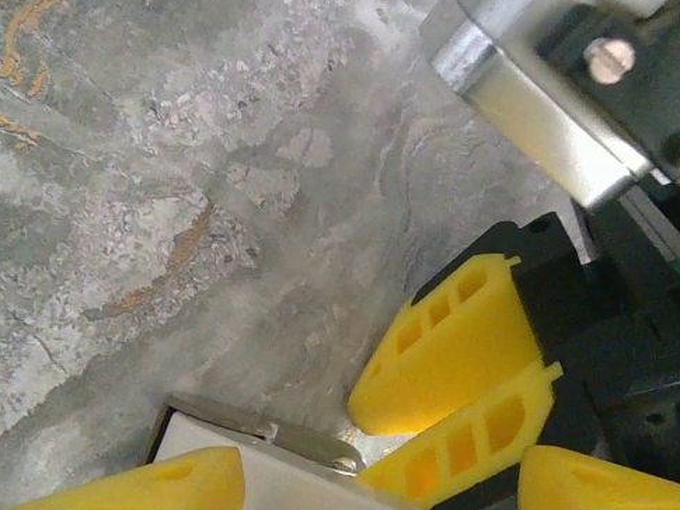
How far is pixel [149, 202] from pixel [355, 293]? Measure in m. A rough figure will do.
0.06 m
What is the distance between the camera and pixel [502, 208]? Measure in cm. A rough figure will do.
20 cm
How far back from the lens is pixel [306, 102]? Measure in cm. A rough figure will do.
16 cm
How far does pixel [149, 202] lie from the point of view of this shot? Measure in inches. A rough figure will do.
5 in
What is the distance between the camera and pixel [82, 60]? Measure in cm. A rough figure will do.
13 cm
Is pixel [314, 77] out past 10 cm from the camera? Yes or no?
Yes
